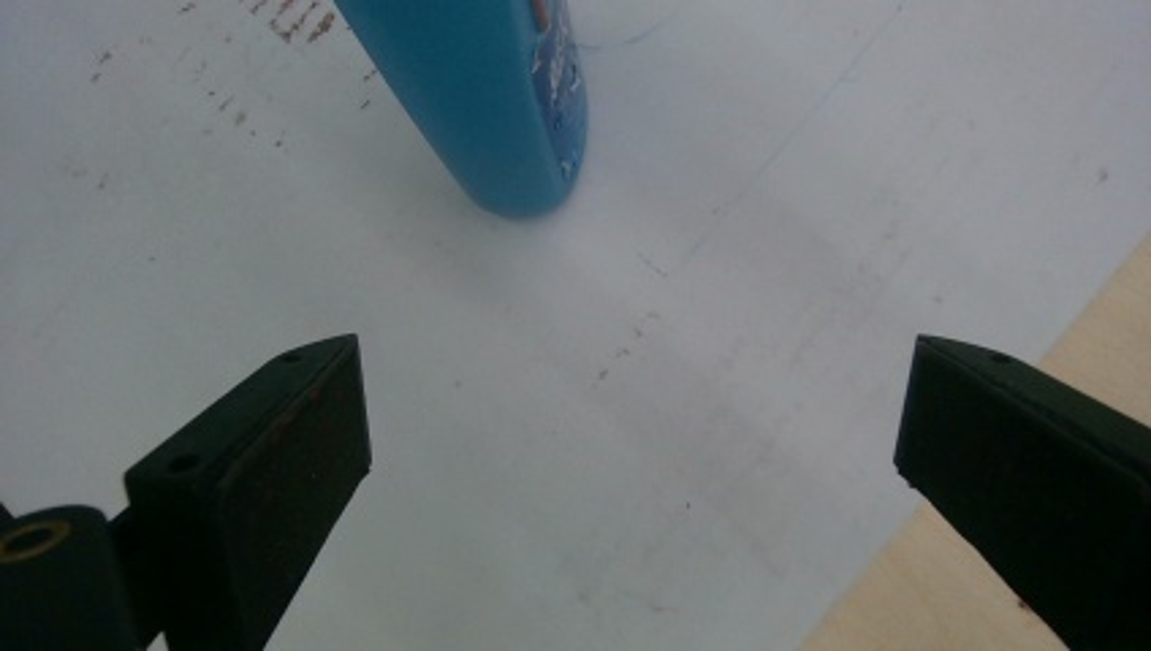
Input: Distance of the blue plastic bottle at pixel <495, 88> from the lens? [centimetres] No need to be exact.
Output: 15 cm.
